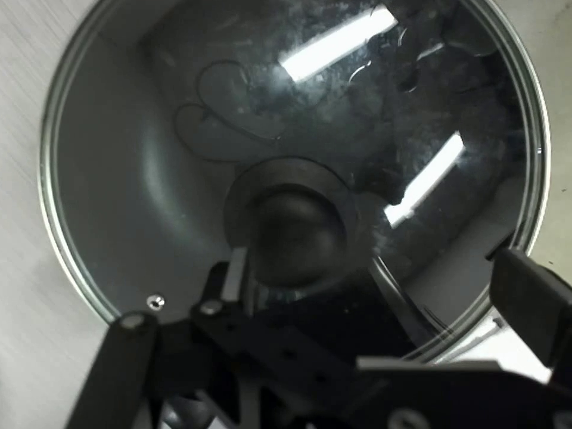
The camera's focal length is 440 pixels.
### The point at (543, 50) — depth?
114.4 cm

### Judging from the image, how far is the point at (559, 140) from the point at (33, 370)?
135.1 cm

### Give an estimate of the distance between the point at (539, 273) and the point at (281, 408).
9.1 cm

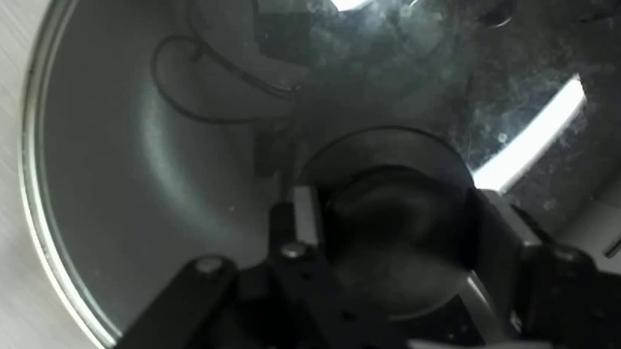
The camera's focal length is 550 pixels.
### The point at (289, 311) — depth?
11.2 cm

### Judging from the image, how far is the point at (477, 269) from the point at (594, 292)?
5.2 cm

### Give an estimate of the distance between the point at (327, 287) and the point at (289, 311).
1.0 cm

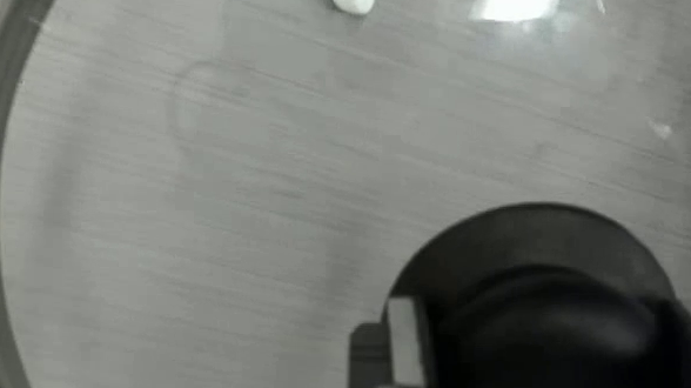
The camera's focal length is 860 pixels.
### The point at (460, 113) — depth?
32.3 cm

### Judging from the image, how far is the point at (606, 288) from the point at (344, 305)?
20.6 cm

### Give an estimate of the distance between the point at (460, 113) and the point at (437, 202).
3.6 cm

